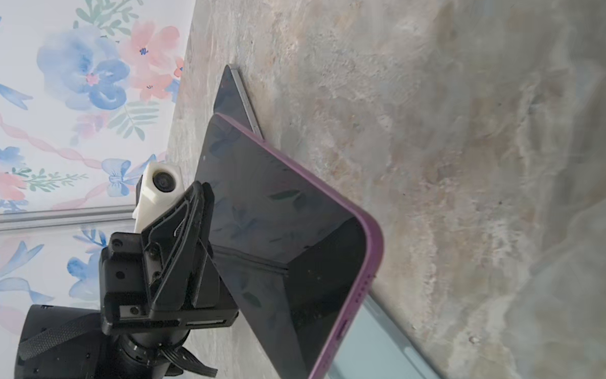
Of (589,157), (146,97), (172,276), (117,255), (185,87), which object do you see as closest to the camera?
(589,157)

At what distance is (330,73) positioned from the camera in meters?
0.25

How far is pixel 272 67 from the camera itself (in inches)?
12.52

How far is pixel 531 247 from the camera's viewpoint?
153mm

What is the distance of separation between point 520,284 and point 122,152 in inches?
28.57

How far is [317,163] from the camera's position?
0.27 m

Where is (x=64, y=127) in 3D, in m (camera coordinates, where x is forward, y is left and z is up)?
(0.588, 0.444, 0.110)

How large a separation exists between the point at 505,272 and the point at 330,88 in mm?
151

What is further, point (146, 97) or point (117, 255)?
point (146, 97)

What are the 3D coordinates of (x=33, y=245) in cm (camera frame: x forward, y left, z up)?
(71.4, 63.8, -12.1)

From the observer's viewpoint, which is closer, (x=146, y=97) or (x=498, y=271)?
(x=498, y=271)

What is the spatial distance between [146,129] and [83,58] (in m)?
0.18

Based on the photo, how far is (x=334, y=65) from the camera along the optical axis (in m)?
0.25

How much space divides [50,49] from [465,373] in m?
0.62

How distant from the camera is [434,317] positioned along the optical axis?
18.8cm

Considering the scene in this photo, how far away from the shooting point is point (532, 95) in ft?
0.50

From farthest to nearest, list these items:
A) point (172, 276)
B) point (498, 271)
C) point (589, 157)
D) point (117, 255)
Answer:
1. point (117, 255)
2. point (172, 276)
3. point (498, 271)
4. point (589, 157)

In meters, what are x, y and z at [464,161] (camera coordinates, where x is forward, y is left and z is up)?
(0.175, -0.072, 0.011)

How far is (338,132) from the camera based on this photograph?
24.7cm

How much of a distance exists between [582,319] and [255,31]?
31.2 centimetres

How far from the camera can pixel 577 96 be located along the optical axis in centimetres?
14.2

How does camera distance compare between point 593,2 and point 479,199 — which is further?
point 479,199

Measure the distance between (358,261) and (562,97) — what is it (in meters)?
0.10
